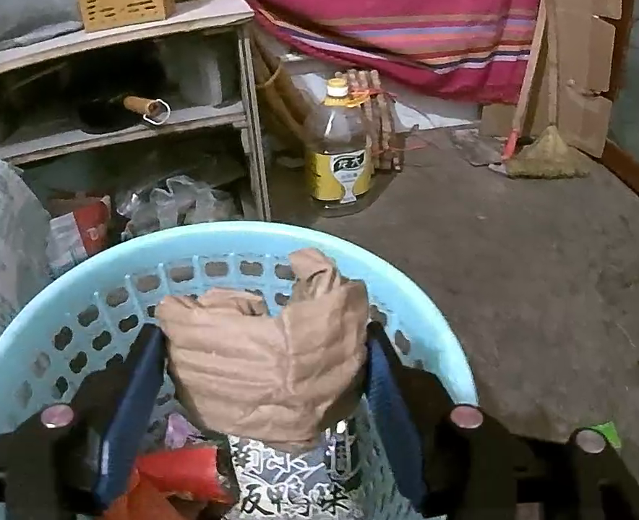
Between point 542,294 and point 317,497, how far is it? Report lengths in centimeters.
=> around 84.9 centimeters
Do you think point 513,33 or point 322,483 is closer to the camera?
=> point 322,483
distance camera point 542,294
Report lengths in centimeters.
=> around 93.3 centimeters
Point 442,33 is how far from the camera? Report lengths in centimeters.
=> around 112.2 centimeters
Find the distance between point 317,497 and the camera. Report lengths in centimeters.
=> around 25.8 centimeters
Along the viewing direction, how far away is point 303,471? Report lengths in centimeters.
=> around 26.5 centimeters
i need the depth for point 624,78
Report lengths in centimeters.
=> around 110.4 centimeters
